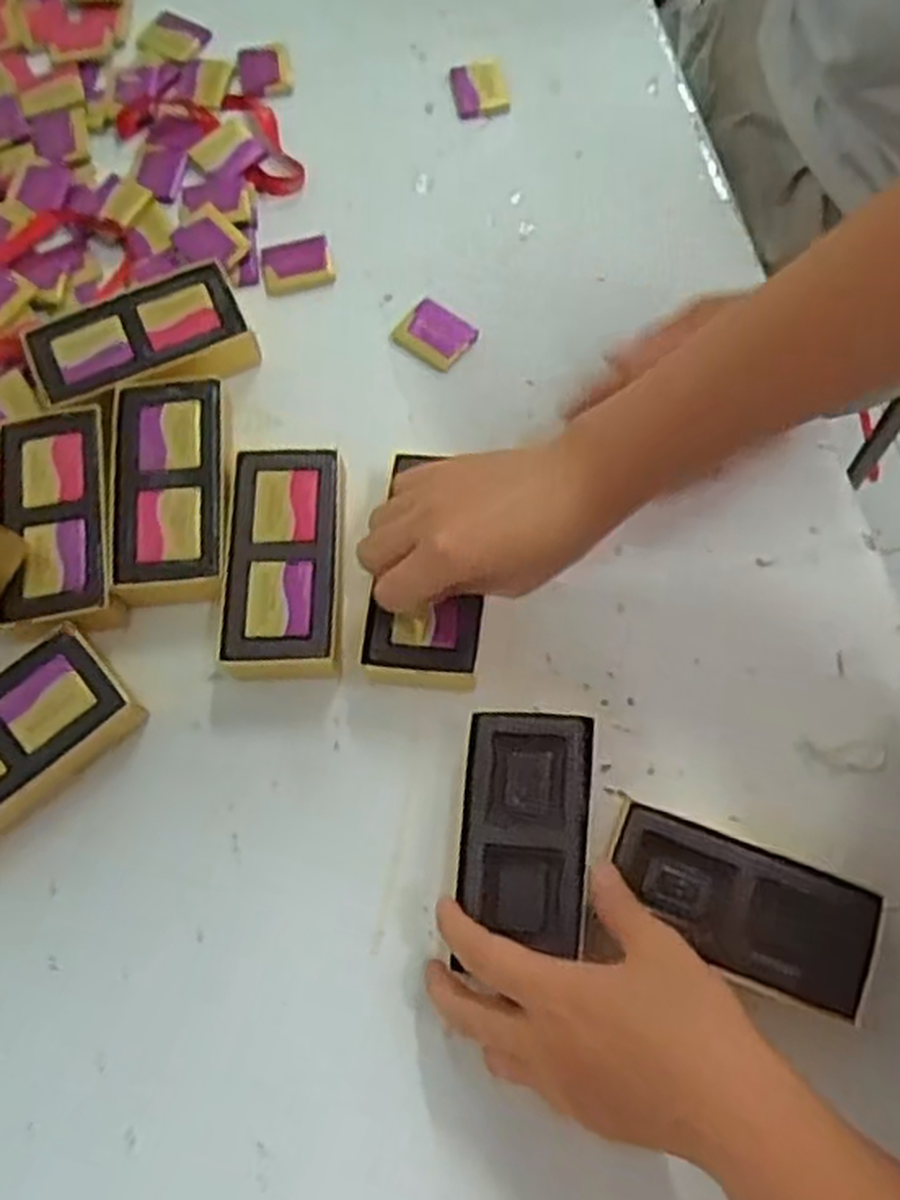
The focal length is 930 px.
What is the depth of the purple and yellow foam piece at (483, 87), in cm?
58.7
